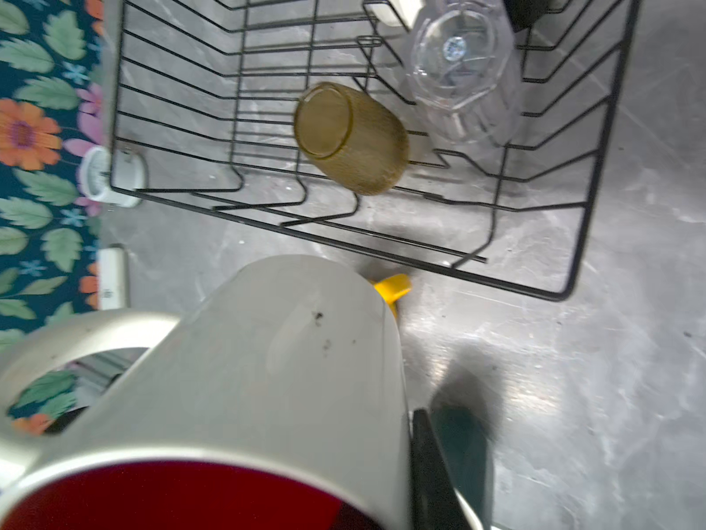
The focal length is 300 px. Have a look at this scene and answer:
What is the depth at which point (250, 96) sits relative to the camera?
1.356ft

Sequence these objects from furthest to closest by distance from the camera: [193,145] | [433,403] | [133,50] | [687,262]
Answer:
1. [133,50]
2. [193,145]
3. [433,403]
4. [687,262]

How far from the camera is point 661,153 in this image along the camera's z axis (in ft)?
0.639

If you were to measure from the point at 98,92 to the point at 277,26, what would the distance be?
1.623 ft

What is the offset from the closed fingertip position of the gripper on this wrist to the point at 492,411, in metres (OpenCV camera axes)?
(0.123, 0.086, 0.180)

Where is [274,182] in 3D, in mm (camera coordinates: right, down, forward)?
(-96, -100, 400)

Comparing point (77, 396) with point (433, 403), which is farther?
point (77, 396)

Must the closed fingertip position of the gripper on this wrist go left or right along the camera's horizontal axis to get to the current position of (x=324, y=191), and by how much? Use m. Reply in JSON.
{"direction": "left", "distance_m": 0.044}

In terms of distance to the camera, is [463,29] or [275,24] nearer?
[463,29]

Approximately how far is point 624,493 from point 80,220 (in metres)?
0.917

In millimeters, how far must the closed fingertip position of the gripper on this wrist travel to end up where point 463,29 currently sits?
199

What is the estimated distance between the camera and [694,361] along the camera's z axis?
0.192m

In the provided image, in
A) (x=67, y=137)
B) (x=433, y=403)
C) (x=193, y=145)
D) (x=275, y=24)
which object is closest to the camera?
(x=433, y=403)

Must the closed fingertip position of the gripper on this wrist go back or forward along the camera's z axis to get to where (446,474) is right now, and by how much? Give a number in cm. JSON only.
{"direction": "back", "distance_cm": 2.6}

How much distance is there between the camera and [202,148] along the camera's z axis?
0.469 metres

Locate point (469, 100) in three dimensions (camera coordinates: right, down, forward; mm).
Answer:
(70, -93, 167)

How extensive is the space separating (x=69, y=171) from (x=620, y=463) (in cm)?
92.4

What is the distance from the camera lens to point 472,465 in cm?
21.3

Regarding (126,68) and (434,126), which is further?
(126,68)

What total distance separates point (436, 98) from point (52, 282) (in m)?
0.781

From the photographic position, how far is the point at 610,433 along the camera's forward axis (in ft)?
0.735

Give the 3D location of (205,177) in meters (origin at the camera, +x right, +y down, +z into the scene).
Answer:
(-0.209, -0.121, 0.469)

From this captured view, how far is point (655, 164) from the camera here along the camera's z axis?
197mm

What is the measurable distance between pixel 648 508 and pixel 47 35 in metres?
1.031

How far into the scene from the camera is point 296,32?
36.8 cm

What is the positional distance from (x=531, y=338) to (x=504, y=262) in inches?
2.75

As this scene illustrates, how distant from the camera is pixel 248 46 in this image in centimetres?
41.2
